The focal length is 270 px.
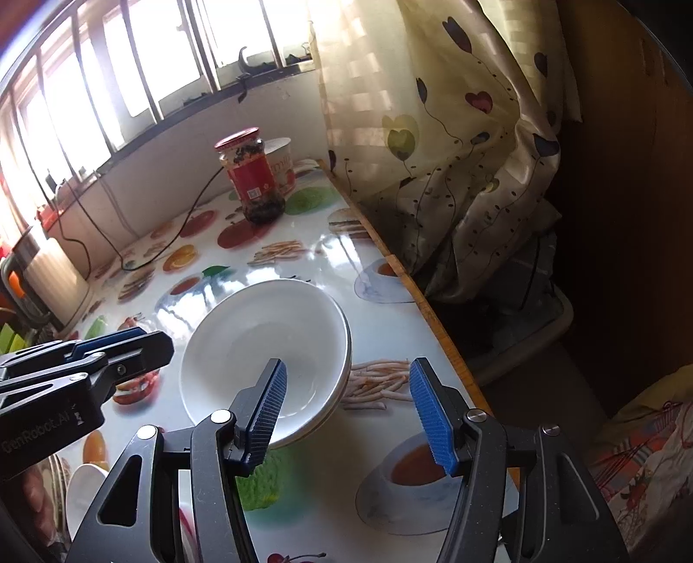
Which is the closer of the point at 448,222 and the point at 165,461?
the point at 165,461

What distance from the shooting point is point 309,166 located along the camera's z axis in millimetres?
490

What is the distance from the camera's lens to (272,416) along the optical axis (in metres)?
0.09

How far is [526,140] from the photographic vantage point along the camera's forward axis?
0.28m

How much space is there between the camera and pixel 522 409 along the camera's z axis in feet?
1.53

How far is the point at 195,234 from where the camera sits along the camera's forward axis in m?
0.41

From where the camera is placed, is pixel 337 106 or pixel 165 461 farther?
pixel 337 106

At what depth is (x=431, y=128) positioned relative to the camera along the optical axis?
1.093 feet

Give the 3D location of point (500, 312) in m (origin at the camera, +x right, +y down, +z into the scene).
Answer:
(0.345, 0.042, 0.522)

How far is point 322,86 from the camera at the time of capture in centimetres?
35.9

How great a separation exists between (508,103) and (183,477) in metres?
0.60

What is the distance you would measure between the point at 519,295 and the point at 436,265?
0.679ft

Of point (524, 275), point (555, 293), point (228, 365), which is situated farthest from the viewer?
point (555, 293)

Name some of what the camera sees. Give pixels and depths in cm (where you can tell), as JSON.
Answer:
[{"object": "white tub", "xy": [282, 167], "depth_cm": 38.4}, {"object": "bowls", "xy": [264, 360]}, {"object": "barred window", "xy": [130, 78]}]

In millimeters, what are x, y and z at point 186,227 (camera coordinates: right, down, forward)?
(-313, -131, 446)

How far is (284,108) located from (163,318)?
45.0 centimetres

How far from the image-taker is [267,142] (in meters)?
0.42

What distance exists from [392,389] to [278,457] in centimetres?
9.1
